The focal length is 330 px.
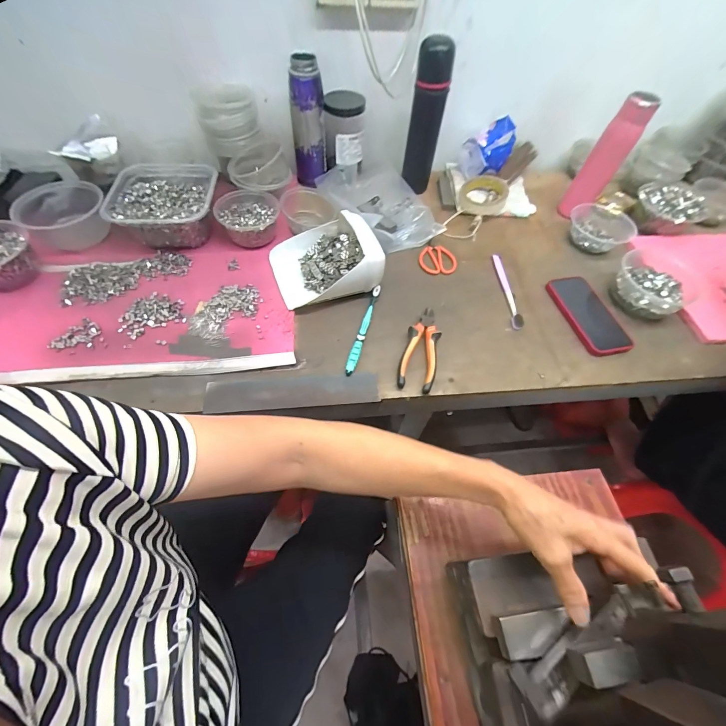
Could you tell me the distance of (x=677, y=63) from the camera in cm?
73.0

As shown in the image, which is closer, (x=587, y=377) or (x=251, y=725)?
(x=251, y=725)

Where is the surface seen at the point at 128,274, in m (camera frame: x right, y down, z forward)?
(-0.399, -0.151, 0.566)

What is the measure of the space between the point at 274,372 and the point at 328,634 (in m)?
0.39

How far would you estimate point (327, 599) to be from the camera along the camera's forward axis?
19.61 inches

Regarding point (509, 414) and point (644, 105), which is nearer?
point (644, 105)

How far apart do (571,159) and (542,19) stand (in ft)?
0.93

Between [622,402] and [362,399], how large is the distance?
3.315 ft

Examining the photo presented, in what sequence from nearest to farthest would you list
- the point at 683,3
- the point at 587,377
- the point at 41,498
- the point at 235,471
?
1. the point at 41,498
2. the point at 235,471
3. the point at 587,377
4. the point at 683,3

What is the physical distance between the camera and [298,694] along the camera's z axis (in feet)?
1.44

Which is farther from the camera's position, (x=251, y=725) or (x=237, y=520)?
(x=237, y=520)

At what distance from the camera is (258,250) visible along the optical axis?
622 millimetres

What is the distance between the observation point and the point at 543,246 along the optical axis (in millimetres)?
688

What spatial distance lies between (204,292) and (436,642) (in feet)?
1.92

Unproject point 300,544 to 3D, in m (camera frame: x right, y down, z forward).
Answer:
(-0.102, 0.295, 0.539)

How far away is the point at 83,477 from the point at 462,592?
0.37m

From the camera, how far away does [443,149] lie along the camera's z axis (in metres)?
0.90

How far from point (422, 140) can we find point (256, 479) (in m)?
0.72

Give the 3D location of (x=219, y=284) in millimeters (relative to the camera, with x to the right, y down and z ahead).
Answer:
(-249, -137, 579)

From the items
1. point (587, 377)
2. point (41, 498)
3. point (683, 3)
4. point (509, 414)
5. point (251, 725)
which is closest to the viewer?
point (41, 498)

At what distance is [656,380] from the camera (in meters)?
0.53

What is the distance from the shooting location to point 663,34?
0.70 meters

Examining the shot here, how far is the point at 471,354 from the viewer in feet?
1.76
